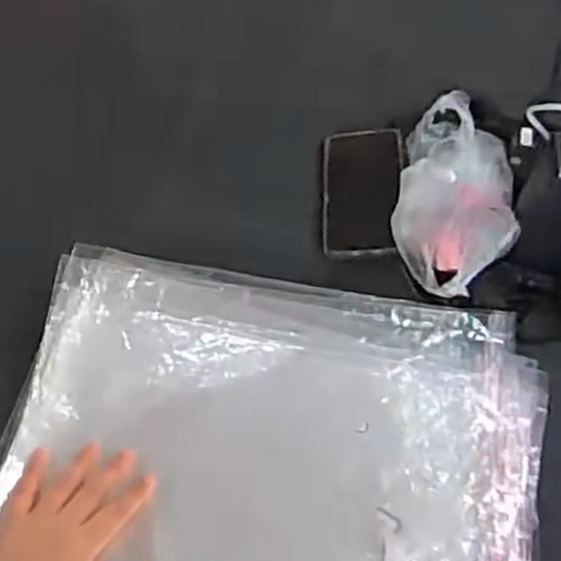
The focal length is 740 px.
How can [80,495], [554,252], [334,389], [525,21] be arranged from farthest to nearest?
[525,21] > [554,252] > [334,389] > [80,495]

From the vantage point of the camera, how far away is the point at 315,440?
586 millimetres

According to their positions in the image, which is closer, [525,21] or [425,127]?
[425,127]

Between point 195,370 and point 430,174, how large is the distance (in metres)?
0.291

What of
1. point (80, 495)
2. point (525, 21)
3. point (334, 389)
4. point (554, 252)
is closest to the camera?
point (80, 495)

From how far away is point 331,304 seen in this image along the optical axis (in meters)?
0.649

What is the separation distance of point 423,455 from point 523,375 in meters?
0.112

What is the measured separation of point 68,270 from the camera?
622mm

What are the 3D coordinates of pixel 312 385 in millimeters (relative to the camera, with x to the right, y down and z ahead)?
(24, 87, 608)

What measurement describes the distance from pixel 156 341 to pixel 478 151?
14.33 inches

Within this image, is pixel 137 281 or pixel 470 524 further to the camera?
pixel 137 281

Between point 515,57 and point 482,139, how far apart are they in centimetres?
24.7

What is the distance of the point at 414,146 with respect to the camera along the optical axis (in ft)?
2.486

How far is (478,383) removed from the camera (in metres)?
0.617

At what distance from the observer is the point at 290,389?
604mm

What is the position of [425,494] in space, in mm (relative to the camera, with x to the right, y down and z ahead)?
(105, 161, 563)

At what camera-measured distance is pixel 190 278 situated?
2.084 feet

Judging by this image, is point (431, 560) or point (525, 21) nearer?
point (431, 560)

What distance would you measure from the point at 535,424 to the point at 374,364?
0.132 m

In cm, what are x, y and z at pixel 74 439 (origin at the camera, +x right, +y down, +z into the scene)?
(-16.5, 12.7, 56.4)

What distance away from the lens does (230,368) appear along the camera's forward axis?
605 millimetres

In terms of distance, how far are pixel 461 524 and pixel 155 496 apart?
22.5 cm

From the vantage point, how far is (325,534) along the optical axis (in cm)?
54.6
